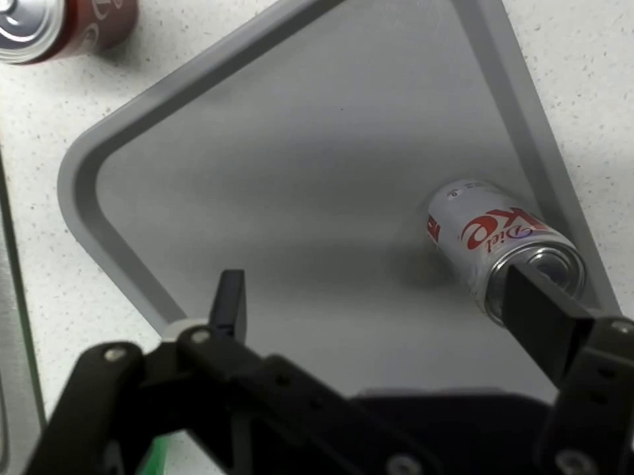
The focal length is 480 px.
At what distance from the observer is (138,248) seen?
1.126 ft

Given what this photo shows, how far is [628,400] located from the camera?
0.09 m

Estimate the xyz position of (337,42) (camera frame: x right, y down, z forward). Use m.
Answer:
(0.012, -0.120, 0.297)

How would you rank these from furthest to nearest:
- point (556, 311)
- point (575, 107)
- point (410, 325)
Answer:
point (410, 325) > point (575, 107) > point (556, 311)

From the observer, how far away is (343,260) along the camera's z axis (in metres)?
0.36

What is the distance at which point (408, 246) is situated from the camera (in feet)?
1.18

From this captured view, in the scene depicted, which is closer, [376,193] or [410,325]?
[376,193]

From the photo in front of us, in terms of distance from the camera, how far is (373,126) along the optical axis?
320 mm

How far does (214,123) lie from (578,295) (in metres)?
0.23

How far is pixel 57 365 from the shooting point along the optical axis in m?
0.39

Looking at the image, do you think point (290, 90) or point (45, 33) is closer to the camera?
point (45, 33)

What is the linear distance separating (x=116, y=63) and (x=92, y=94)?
0.087 feet

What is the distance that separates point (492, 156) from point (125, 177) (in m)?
0.25

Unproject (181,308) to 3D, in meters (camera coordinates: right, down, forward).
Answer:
(-0.105, 0.055, 0.367)

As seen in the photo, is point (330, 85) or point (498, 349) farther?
point (498, 349)

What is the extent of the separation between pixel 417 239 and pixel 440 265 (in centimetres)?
2.9

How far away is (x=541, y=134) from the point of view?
0.32m

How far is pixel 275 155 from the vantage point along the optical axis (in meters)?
0.32

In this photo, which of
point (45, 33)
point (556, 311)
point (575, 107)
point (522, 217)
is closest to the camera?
point (556, 311)

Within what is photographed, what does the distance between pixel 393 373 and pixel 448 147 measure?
0.19 meters

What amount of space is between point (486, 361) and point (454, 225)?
167 mm

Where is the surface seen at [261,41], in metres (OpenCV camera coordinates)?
(-0.033, -0.116, 0.284)

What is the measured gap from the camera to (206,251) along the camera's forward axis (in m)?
0.35
